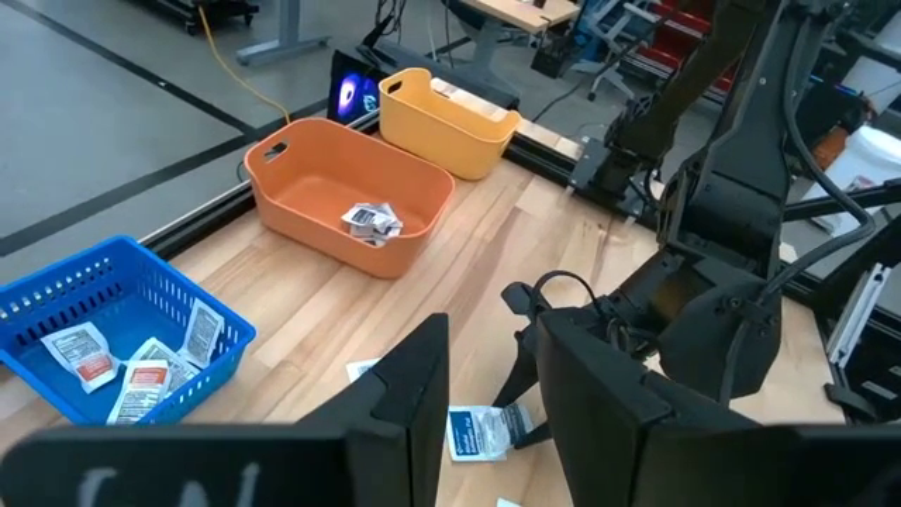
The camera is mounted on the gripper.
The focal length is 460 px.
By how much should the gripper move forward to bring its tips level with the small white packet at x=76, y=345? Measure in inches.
That'd be 8.1 in.

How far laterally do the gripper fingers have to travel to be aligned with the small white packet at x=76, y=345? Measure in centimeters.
Best guess: 30.1 cm to the left.

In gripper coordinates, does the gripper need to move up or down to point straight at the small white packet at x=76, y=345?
To aim directly at the small white packet at x=76, y=345, the end effector must shift, in its own frame, down.

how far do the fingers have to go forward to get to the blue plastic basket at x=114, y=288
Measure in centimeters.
25.0 cm or so.

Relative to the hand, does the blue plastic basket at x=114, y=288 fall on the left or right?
I'd say left.

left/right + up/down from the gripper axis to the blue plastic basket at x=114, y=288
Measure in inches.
Shift 11.7 in to the left and 3.9 in down.

